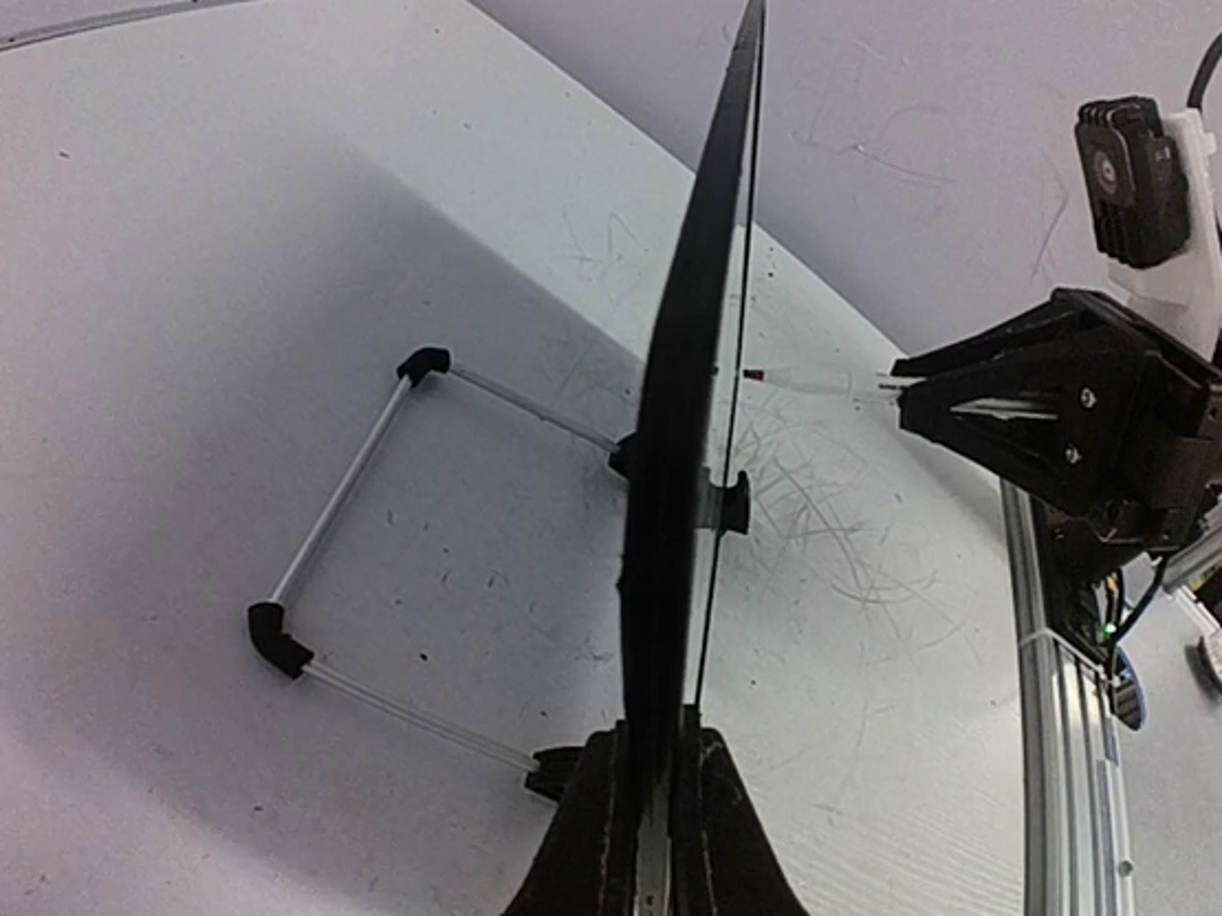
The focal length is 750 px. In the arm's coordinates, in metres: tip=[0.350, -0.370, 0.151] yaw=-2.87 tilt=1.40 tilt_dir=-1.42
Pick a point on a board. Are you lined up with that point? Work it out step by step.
Board: pixel (692, 412)
Going straight down, the gripper lands at: (380, 896)
Gap right in the image: about -0.028 m (as if seen from straight overhead; perspective puts the point's pixel right of the landing spot)
Gap up in the image: about 0.007 m
Image right, in the arm's axes = (cos(yaw), sin(yaw)) = (cos(-2.87), sin(-2.87)) = (-0.963, -0.268)
Image up, in the arm's axes = (-sin(yaw), cos(yaw)) = (0.268, -0.963)
Move = gap right * image right + gap up * image up = -0.028 * (-0.963, -0.268) + 0.007 * (0.268, -0.963) = (0.029, 0.001) m
Goal = tip + move = (0.350, -0.370) + (0.029, 0.001) = (0.379, -0.369) m
Length of the move = sqrt(0.029^2 + 0.001^2) = 0.029 m
Lined up (within 0.02 m)? 0.029 >= 0.02, so no
